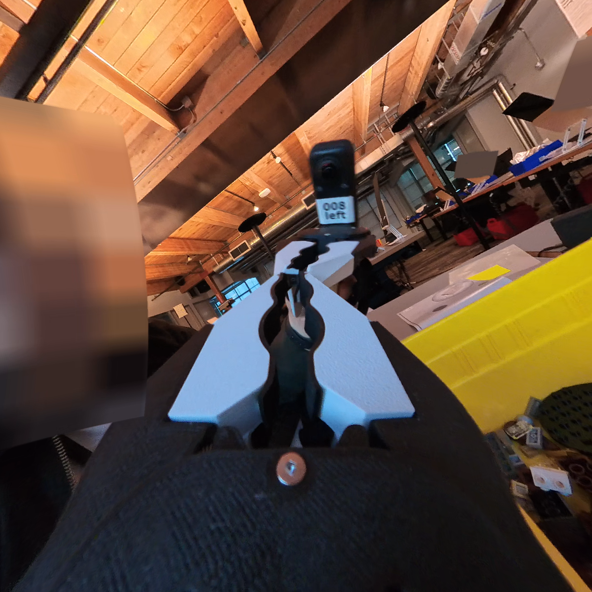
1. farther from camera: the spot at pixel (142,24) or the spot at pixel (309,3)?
The spot at pixel (309,3)
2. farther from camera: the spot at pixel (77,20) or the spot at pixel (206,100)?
The spot at pixel (206,100)
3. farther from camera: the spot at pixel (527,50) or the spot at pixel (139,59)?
The spot at pixel (527,50)
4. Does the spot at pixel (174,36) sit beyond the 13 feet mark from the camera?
Nope
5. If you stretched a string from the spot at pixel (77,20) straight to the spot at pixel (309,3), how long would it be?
Around 6.9 feet
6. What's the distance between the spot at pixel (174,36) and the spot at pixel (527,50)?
Around 20.6 feet
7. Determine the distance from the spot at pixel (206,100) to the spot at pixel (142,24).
Around 2.7 feet
